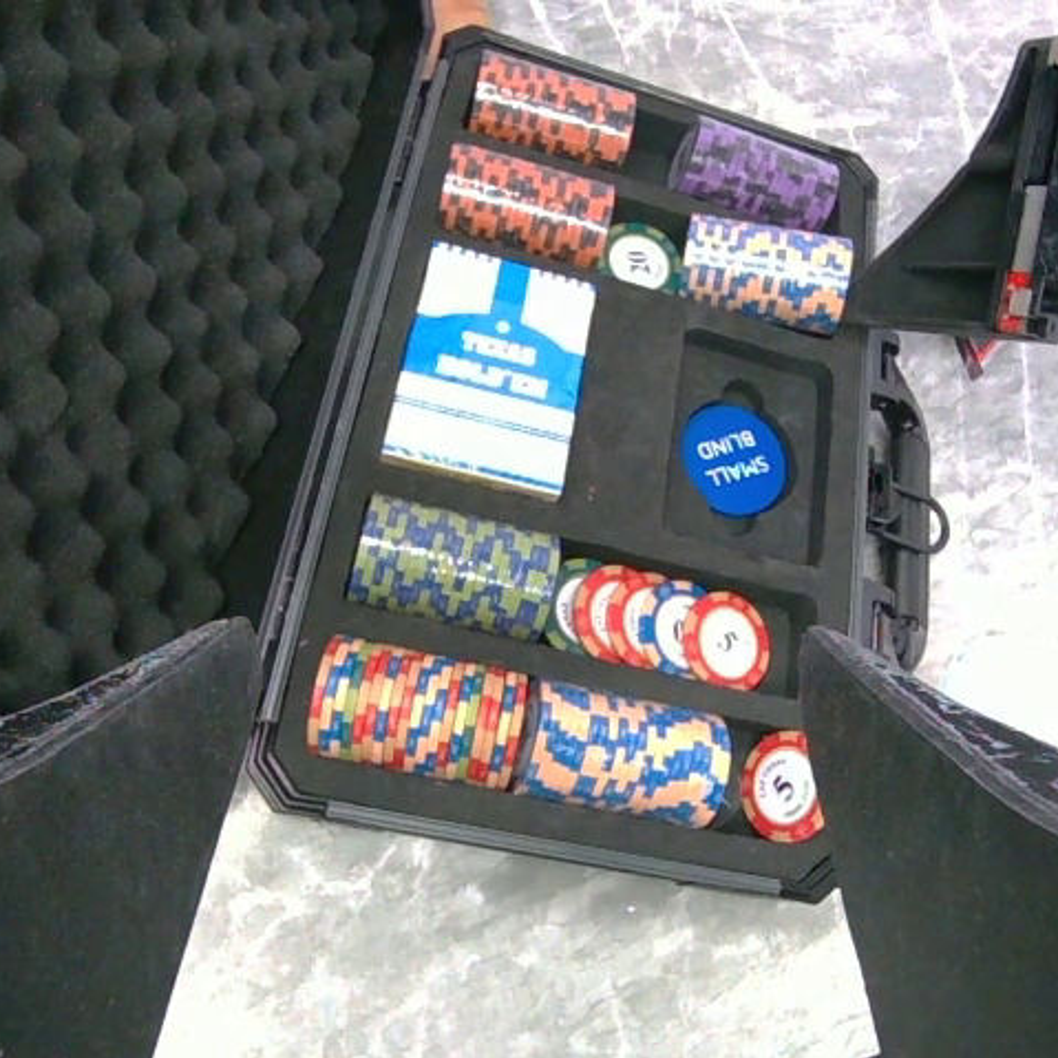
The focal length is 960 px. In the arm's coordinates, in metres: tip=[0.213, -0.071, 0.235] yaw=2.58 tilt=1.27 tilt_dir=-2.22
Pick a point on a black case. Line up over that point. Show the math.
Black case: at (36, 230)
Where the gripper would land: (401, 779)
Offset right in the image ≈ -0.114 m
Offset up in the image ≈ 0.127 m
Image right, in the arm's axes = (cos(yaw), sin(yaw)) = (cos(2.58), sin(2.58)) = (-0.846, 0.533)
Image up, in the arm's axes = (-sin(yaw), cos(yaw)) = (-0.533, -0.846)
Move = offset right · image right + offset up · image up = -0.114 · (-0.846, 0.533) + 0.127 · (-0.533, -0.846) = (0.029, -0.168) m
Target = tip + move = (0.213, -0.071) + (0.029, -0.168) = (0.242, -0.239) m
Distance to move = √(0.029² + (-0.168)²) = 0.170 m
Lined up before the move (within 0.02 m)? 0.170 ≥ 0.02, so no
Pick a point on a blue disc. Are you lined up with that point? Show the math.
Blue disc: at (732, 442)
Where the gripper would land: (401, 779)
Offset right in the image ≈ 0.128 m
Offset up in the image ≈ 0.143 m
Image right, in the arm's axes = (cos(yaw), sin(yaw)) = (cos(2.58), sin(2.58)) = (-0.846, 0.533)
Image up, in the arm's axes = (-sin(yaw), cos(yaw)) = (-0.533, -0.846)
Move = offset right · image right + offset up · image up = 0.128 · (-0.846, 0.533) + 0.143 · (-0.533, -0.846) = (-0.185, -0.053) m
Target = tip + move = (0.213, -0.071) + (-0.185, -0.053) = (0.028, -0.124) m
Distance to move = √((-0.185)² + (-0.053)²) = 0.192 m
Lined up (within 0.02 m)? 0.192 ≥ 0.02, so no
